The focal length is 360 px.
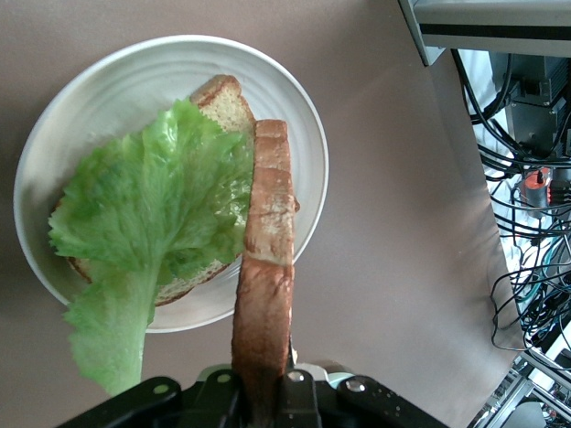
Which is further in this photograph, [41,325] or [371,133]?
[371,133]

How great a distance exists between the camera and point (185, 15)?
0.202 metres

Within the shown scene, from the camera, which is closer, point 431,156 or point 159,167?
point 159,167

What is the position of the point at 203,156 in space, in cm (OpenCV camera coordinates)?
(-4.2, -2.9, 18.4)

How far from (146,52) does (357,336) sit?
407 mm

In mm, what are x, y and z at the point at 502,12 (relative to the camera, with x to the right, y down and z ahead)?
(143, -133, 230)

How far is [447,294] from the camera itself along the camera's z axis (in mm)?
573

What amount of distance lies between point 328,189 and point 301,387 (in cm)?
22.7

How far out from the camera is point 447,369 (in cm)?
74.7

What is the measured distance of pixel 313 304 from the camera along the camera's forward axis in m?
0.382

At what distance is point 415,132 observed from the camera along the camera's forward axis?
1.169ft

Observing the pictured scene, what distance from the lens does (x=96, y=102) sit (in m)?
0.184

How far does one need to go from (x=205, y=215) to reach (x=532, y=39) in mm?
238

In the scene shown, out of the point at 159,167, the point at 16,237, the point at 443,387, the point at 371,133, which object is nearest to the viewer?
the point at 159,167

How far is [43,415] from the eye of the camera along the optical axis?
0.258 m

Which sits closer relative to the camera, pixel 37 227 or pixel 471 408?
pixel 37 227

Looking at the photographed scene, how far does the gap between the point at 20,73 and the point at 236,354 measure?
0.172 m

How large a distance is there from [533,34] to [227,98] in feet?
0.660

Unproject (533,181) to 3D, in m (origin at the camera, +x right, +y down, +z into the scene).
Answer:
(0.394, -0.051, 0.553)

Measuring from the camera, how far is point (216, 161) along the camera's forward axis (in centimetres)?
18.3

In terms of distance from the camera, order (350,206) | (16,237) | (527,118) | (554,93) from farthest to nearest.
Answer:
(527,118) → (554,93) → (350,206) → (16,237)

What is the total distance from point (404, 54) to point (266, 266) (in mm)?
269

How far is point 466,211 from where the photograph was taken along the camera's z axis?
48.8cm
